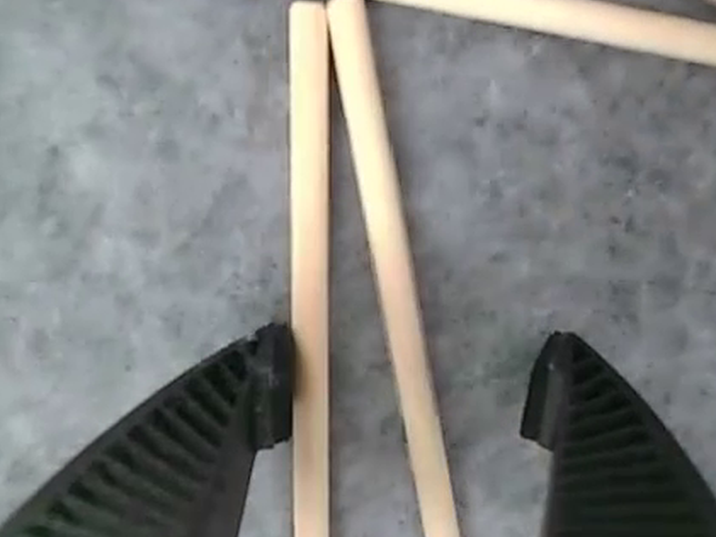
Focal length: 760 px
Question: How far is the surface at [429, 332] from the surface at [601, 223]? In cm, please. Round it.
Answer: roughly 3 cm

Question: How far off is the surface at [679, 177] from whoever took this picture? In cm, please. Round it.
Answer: roughly 12 cm

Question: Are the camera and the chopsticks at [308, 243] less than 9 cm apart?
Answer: no

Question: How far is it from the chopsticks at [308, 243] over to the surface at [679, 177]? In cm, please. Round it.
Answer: roughly 6 cm

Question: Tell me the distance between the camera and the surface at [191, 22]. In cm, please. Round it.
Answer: roughly 11 cm

